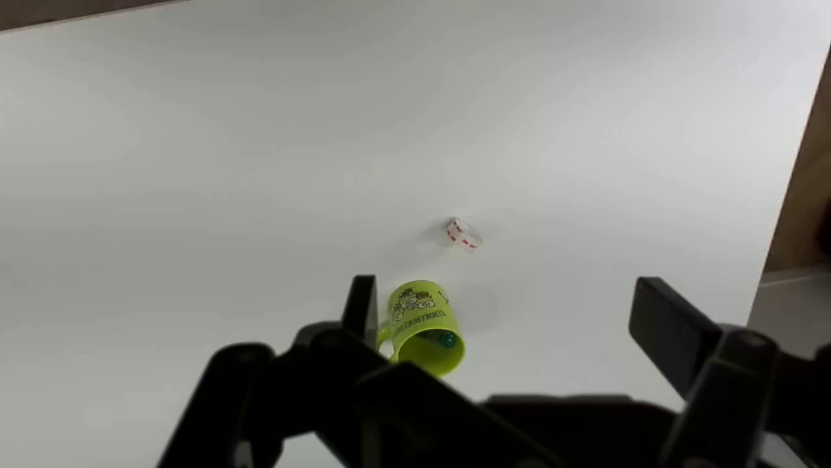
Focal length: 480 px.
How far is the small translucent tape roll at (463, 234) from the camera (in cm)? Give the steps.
Physical span ≈ 4.3 cm
Edge pixels: (449, 225), (478, 246)
Span in pixels = √((478 − 449)² + (246 − 225)²) = 36 px
Depth = focal length × physical span / span in pixels = 480 × 4.3 / 36 = 57.3 cm
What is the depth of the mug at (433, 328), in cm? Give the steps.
Physical span ≈ 9.9 cm
Edge pixels: (388, 312), (462, 339)
Span in pixels = √((462 − 388)² + (339 − 312)²) = 79 px
Depth = focal length × physical span / span in pixels = 480 × 9.9 / 79 = 60.2 cm
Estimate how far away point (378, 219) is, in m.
0.570
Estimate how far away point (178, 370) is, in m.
0.633
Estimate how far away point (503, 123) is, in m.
0.536
